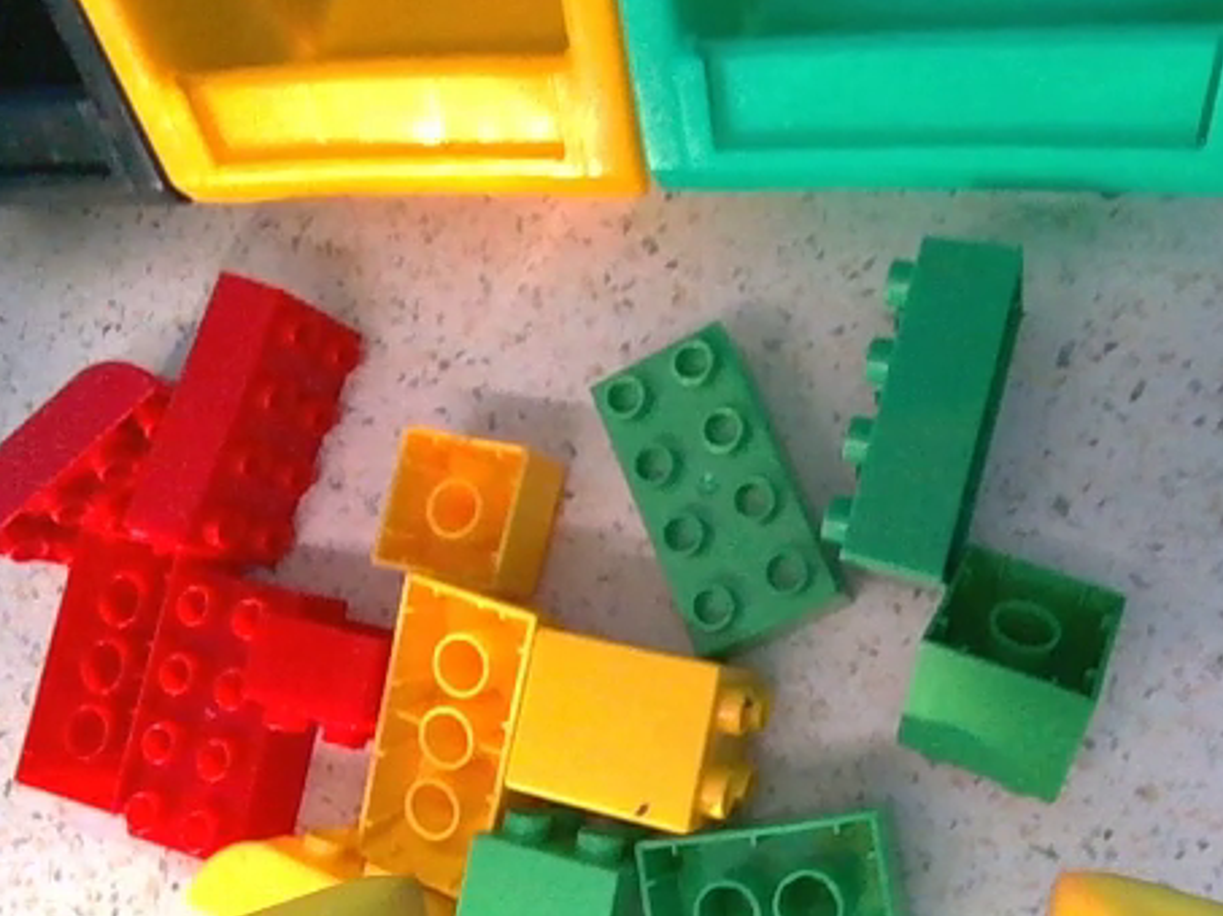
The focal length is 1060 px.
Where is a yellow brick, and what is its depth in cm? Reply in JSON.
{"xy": [635, 736], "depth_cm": 20.0}
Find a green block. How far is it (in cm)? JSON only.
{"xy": [719, 498], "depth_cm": 21.5}
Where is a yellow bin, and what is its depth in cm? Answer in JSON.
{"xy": [311, 33], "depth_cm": 27.5}
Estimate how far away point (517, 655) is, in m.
0.214
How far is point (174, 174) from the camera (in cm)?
24.7
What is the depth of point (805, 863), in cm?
20.3
